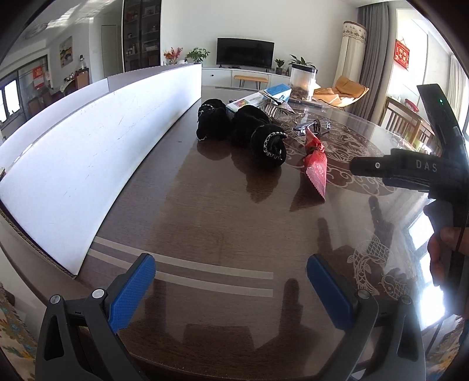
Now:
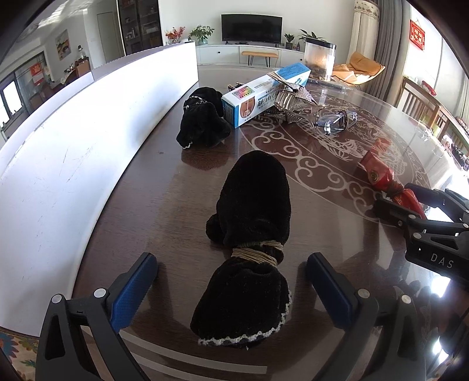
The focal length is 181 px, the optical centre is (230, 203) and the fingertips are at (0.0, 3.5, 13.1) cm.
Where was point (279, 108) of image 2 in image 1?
[268, 116]
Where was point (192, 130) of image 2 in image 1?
[208, 126]
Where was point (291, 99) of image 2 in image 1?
[277, 110]
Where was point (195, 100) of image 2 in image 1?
[207, 107]
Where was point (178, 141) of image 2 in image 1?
[196, 134]
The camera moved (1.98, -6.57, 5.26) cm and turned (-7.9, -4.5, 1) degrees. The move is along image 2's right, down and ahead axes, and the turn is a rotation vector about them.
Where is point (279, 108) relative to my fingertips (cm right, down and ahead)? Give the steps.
Match in image 1: (268, 116)
Lens distortion: large, but it has little effect on this depth
With the camera's turn undone = (268, 116) rotated by (7.9, 4.5, -1) degrees = (285, 80)
Parallax in y = 80 - 108 = -28 px
Pixels from centre = 80 - 203 = -123 px
Depth = (focal length * move down - pixels from centre * move ahead) / parallax = (181 * (-6.57) - (-123) * 5.26) / (-28) = (-1189.17 - (-646.98)) / (-28) = -542.19 / (-28) = 19.4 cm
Right of the camera ~ 6.0 cm
Down from the camera ~ -11.6 cm
From the fingertips = (right, down, depth) - fingertips = (6.0, -11.6, 19.4) - (0.0, 3.5, 13.1) = (6.0, -15.1, 6.3) cm
Would the fingertips close on that exact spot? no
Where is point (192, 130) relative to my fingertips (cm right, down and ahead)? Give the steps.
Match in image 1: (208, 126)
Lens distortion: too large to triangulate
Depth ~ 16.5 cm
Right of the camera ~ -3.7 cm
Down from the camera ~ -7.2 cm
From the fingertips = (right, down, depth) - fingertips = (-3.7, -7.2, 16.5) - (0.0, 3.5, 13.1) = (-3.7, -10.7, 3.4) cm
Would the fingertips close on that exact spot? no
